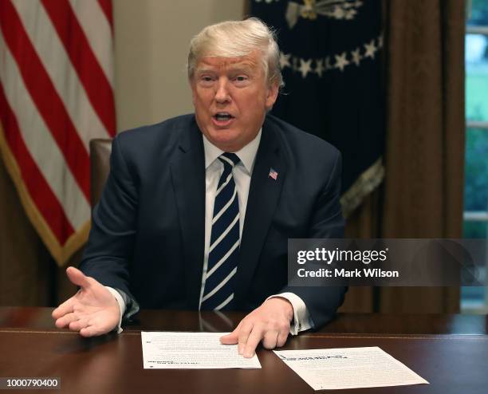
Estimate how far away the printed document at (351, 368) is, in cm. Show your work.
Edges: (274, 351), (427, 383)
Physical size ≈ 31.9 cm
Size in the image = sqrt((427 - 274)^2 + (383 - 351)^2) = 156 px
Focal length ≈ 1310 px
Depth = focal length * physical size / size in the image = 1310 * 31.9 / 156 = 267.9 cm
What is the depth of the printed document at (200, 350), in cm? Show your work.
Edges: (142, 354), (256, 355)
Physical size ≈ 24.0 cm
Size in the image = sqrt((256 - 142)^2 + (355 - 354)^2) = 114 px
Depth = focal length * physical size / size in the image = 1310 * 24.0 / 114 = 275.8 cm
